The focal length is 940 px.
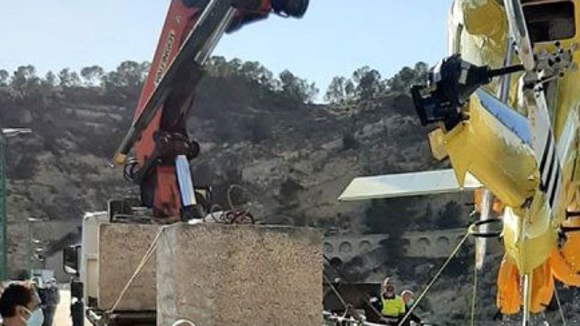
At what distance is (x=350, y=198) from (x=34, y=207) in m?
62.2

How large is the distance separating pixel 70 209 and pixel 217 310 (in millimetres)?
70521

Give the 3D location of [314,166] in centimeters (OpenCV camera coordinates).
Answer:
(193, 27, 7337)

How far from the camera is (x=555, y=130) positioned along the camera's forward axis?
10016mm

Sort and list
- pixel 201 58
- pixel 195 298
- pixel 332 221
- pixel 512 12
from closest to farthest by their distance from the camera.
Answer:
pixel 195 298, pixel 512 12, pixel 201 58, pixel 332 221

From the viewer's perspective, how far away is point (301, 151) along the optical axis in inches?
2985

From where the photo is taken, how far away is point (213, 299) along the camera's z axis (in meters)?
6.79

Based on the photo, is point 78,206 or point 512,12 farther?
point 78,206

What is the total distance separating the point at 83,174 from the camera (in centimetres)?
8017

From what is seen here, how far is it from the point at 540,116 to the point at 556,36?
2.43 m

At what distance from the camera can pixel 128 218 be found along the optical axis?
36.9 ft

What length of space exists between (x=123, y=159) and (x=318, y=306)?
12.3 m

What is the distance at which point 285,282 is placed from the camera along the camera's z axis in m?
7.00

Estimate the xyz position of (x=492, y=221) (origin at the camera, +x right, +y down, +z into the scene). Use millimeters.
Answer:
(2508, 720, 11595)

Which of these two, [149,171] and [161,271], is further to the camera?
[149,171]

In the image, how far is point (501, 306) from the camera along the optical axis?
41.7 ft

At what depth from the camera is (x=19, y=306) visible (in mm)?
5257

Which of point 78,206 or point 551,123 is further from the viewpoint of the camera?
point 78,206

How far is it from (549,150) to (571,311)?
156 ft

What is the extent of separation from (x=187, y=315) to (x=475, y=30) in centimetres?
564

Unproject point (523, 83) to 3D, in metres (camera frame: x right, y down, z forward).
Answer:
(2.22, -0.76, 8.93)

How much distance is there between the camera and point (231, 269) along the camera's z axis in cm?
686

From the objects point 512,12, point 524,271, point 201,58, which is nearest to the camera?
point 512,12
